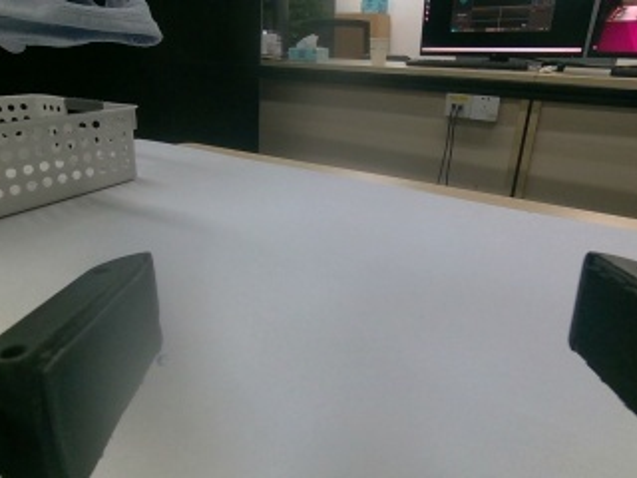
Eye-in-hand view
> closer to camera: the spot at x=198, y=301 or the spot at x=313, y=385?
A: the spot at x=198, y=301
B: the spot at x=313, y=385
B
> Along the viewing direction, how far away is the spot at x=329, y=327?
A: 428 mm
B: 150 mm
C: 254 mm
C
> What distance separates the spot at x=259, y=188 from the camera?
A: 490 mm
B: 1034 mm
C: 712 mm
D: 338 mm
A
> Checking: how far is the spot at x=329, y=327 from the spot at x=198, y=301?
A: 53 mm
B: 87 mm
B
